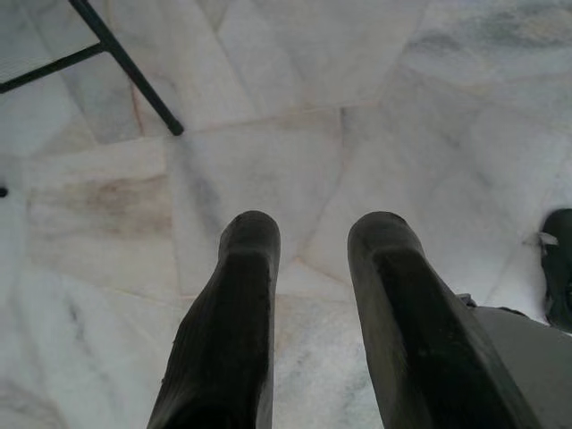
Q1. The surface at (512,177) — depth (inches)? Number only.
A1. 22.0

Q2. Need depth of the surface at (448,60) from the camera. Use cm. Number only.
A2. 57.7

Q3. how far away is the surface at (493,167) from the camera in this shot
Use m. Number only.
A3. 0.564

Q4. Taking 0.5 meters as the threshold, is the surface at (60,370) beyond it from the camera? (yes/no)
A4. yes

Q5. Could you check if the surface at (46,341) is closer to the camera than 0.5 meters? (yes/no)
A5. no

